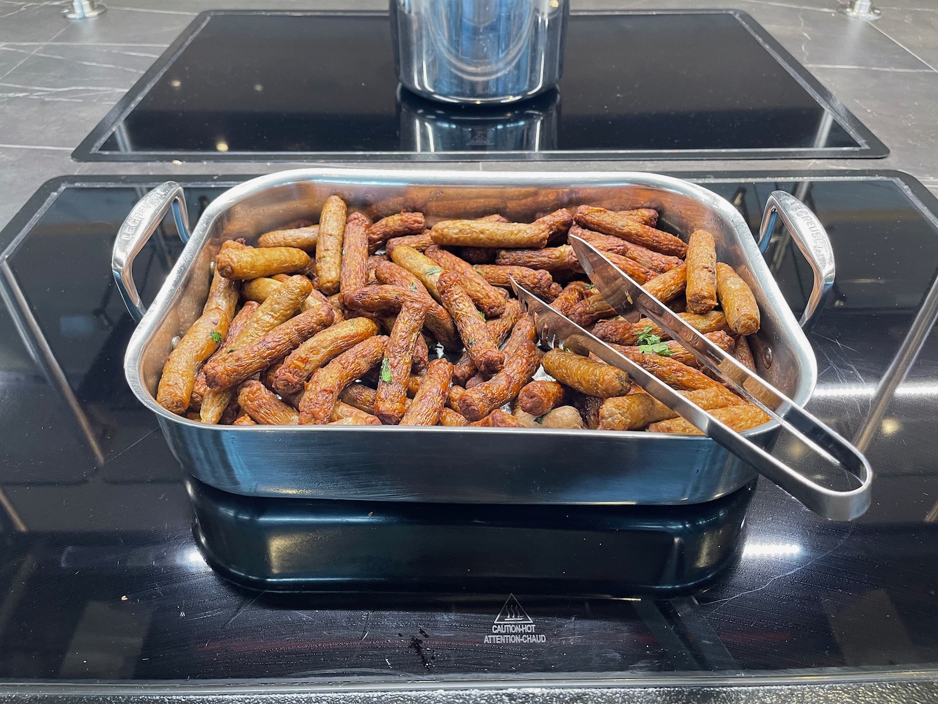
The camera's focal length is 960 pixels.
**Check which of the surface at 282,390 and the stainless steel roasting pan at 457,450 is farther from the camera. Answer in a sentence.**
Of the pair the surface at 282,390 and the stainless steel roasting pan at 457,450, the one farther out is the surface at 282,390.

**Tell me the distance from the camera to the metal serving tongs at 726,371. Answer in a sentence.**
The metal serving tongs at 726,371 is at a depth of 21.4 inches.

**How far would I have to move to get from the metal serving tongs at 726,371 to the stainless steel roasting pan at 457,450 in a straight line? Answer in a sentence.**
The actual distance between the metal serving tongs at 726,371 and the stainless steel roasting pan at 457,450 is close to 6.3 inches.

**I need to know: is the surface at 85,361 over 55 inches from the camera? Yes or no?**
no

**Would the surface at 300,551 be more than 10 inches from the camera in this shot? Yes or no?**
yes

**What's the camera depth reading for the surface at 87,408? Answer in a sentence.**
In this image, the depth of the surface at 87,408 is roughly 25.1 inches.

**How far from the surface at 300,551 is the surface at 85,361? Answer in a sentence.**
From the surface at 85,361 to the surface at 300,551 it is 9.6 inches.

